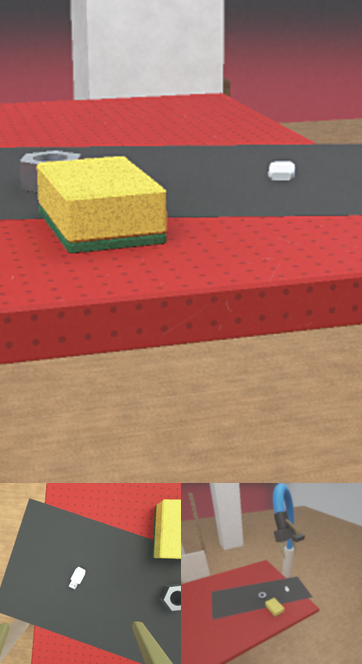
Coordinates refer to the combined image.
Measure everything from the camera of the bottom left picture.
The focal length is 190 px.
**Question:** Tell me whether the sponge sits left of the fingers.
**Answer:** No

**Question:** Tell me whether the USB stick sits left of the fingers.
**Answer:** No

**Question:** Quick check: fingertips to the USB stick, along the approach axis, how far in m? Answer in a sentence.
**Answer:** The along-axis distance from the fingertips to the USB stick works out to 0.201 m.

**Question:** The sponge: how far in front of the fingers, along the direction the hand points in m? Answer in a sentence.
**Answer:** The gripper's remaining advance to be level with the sponge is 0.205 m.

